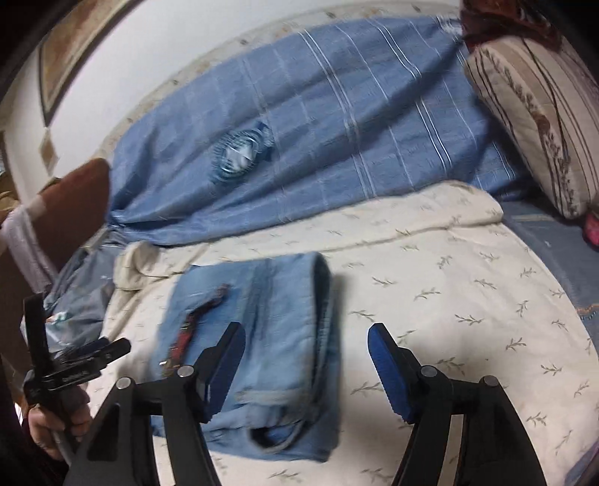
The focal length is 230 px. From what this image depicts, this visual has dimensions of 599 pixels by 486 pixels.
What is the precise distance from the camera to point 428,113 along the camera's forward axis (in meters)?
0.319

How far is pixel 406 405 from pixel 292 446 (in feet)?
0.359

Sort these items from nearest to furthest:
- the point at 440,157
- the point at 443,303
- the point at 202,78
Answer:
the point at 443,303 < the point at 440,157 < the point at 202,78

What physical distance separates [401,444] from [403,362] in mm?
107

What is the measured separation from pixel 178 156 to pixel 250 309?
1.628 feet

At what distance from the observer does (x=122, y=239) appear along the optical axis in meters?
0.544

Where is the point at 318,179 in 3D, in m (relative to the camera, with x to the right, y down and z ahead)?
(0.028, -0.155, 0.406)

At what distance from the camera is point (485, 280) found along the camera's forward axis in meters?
0.189

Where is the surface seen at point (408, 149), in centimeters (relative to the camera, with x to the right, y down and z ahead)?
(18.9, -20.7, 34.9)

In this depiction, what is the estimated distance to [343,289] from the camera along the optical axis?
258 millimetres

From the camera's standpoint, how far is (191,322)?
0.656 ft

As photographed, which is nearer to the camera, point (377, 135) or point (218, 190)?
point (377, 135)

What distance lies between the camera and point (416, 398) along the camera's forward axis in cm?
6.3

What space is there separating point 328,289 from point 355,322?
0.043m

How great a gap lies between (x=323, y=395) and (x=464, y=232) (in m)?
0.258

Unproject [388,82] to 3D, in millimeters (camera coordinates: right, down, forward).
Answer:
(159, -342, 311)

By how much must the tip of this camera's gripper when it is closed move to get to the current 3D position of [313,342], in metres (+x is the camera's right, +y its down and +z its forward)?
(0.006, 0.027, 0.050)

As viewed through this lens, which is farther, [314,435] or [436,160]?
[436,160]

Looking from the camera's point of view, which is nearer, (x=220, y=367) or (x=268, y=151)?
(x=220, y=367)

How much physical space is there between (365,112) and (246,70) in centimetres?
29.5

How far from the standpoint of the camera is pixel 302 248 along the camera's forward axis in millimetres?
352

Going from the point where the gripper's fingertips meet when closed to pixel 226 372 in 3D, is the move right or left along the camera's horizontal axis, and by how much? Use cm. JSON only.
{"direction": "left", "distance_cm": 3.4}

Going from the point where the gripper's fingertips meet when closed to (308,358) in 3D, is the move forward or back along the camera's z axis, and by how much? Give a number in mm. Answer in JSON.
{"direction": "forward", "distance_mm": 38}

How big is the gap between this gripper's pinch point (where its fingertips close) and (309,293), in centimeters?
7.0

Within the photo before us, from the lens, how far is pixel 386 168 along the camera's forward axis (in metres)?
0.367

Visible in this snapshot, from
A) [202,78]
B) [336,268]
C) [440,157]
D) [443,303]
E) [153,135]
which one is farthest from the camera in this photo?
[153,135]

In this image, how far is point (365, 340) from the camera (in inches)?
7.89
